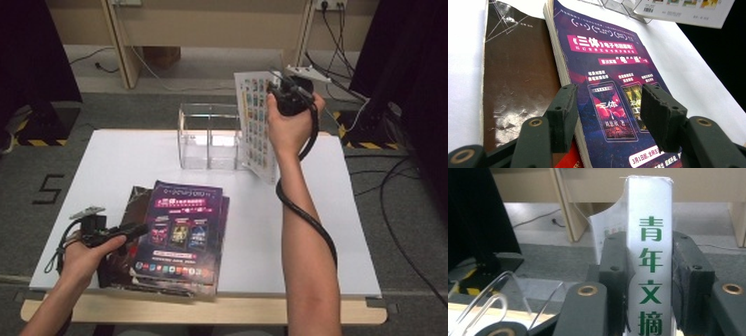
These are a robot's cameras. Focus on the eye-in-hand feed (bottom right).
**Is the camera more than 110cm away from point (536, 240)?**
yes

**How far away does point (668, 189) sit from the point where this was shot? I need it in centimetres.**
Close to 9.2cm.

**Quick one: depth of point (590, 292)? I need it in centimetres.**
The camera is 7.0cm from point (590, 292).

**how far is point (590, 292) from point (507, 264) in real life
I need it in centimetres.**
Approximately 174.7cm.

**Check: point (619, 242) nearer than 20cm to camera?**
yes

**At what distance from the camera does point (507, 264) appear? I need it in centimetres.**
171.1cm, roughly.

